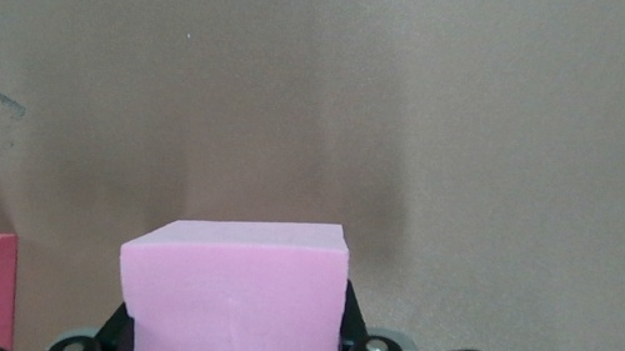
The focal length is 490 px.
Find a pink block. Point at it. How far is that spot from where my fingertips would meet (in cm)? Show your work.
Where the fingertips would meet: pixel (243, 320), depth ≈ 16.4 cm
Pink block: pixel (235, 304), depth ≈ 12.6 cm
Forward = object depth − fingertip depth = 12.6 − 16.4 = -3.8 cm
Right of the fingertips ≈ 0.0 cm
Down from the fingertips ≈ -1.9 cm
Distance = √(forward² + right² + down²) = √((-3.8)² + 0.0² + (-1.9)²) = 4.2 cm
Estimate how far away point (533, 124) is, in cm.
17.5
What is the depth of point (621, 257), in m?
0.170
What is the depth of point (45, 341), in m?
0.189
